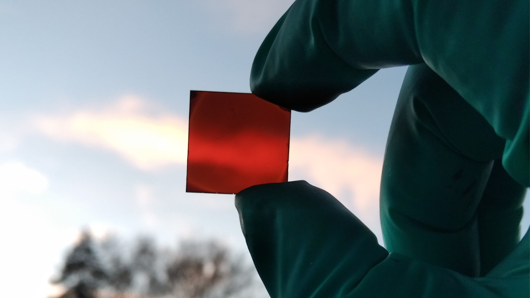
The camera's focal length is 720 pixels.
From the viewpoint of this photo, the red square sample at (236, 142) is 17.7 cm away.
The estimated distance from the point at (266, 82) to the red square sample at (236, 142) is 1.9 cm.
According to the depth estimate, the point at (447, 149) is 15.9 cm from the camera.
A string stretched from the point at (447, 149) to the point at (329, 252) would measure 3.6 cm.
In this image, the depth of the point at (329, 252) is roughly 14.9 cm.
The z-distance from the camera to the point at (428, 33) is 13.2 cm.
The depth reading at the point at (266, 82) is 16.7 cm.
